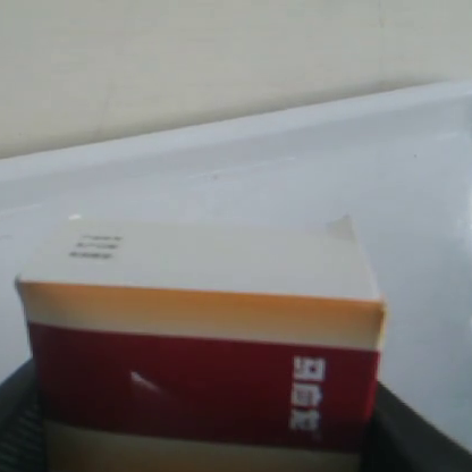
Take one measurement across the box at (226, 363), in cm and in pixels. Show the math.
Physical size ≈ 5.3 cm
Endpoints: (36, 363), (377, 363)
Size in the image = 377 - 36 = 341 px
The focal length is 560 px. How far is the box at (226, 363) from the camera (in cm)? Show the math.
Depth = focal length × physical size / size in the image = 560 × 5.3 / 341 = 8.7 cm
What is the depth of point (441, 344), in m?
0.213
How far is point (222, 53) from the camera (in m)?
0.193
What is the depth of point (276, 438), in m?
0.089
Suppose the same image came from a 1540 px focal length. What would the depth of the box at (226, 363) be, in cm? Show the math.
Depth = focal length × physical size / size in the image = 1540 × 5.3 / 341 = 23.9 cm
